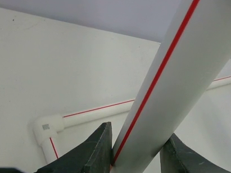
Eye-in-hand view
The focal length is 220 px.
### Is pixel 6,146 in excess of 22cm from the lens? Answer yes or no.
yes

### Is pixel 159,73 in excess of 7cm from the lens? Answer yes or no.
yes

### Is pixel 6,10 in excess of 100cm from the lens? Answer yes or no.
no

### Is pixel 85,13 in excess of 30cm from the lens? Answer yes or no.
yes

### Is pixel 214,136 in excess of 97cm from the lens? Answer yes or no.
no

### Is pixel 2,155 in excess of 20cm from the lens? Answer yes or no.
yes

